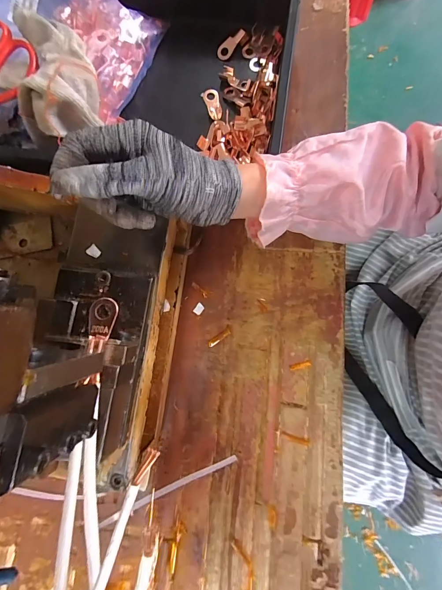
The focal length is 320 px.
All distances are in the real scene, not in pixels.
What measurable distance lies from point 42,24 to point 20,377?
1.184ft

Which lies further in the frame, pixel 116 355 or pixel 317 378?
pixel 317 378

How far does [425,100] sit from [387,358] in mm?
1028

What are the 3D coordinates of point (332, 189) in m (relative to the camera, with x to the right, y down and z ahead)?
(0.098, -0.093, 0.264)

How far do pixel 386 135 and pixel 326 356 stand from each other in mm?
228

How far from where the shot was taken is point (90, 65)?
1.072 ft

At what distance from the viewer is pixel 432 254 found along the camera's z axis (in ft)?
1.474

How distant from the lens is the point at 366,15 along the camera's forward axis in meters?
0.909

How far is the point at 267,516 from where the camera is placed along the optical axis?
347 millimetres

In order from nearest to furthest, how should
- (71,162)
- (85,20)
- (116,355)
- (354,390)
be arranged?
1. (71,162)
2. (116,355)
3. (85,20)
4. (354,390)

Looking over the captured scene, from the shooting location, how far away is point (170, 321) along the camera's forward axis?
358 millimetres

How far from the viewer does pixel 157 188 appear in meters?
0.218

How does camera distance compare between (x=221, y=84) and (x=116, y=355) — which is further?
(x=221, y=84)

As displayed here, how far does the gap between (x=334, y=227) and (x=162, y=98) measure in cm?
26.4

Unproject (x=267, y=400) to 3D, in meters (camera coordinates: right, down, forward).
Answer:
(0.051, 0.106, 0.356)

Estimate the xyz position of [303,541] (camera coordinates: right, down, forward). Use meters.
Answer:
(0.083, 0.231, 0.343)

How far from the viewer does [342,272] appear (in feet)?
1.140

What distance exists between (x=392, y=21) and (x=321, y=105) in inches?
38.14

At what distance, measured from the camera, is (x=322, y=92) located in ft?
1.176

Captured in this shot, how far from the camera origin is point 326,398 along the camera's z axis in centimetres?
34.5

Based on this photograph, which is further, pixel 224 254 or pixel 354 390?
pixel 354 390

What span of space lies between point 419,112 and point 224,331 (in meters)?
1.158

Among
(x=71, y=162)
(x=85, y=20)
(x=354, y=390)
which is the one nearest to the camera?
(x=71, y=162)
